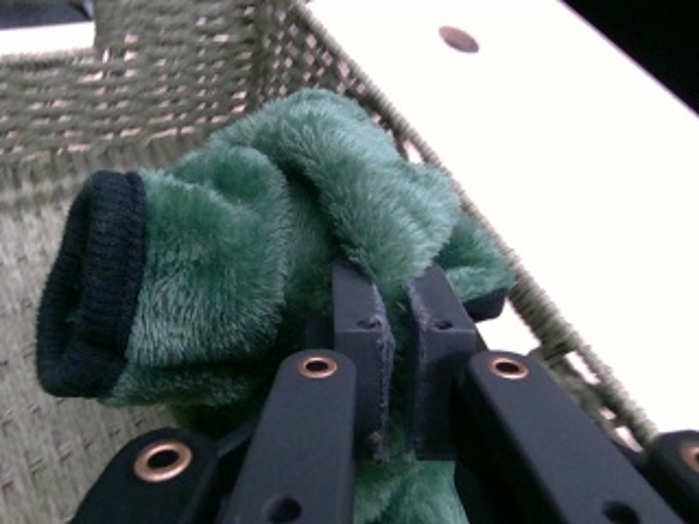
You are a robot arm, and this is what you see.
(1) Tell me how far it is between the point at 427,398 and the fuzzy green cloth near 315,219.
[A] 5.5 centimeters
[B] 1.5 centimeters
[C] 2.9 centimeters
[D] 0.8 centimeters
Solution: A
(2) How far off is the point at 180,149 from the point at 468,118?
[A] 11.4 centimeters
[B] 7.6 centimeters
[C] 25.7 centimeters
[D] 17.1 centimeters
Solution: C
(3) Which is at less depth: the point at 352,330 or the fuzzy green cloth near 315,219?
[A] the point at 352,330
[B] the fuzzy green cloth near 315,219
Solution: A
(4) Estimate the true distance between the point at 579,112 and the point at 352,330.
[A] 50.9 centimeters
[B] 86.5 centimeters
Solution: A
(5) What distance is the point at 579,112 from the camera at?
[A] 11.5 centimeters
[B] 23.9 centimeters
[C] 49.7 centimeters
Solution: C
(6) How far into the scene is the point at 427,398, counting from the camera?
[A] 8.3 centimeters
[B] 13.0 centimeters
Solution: A
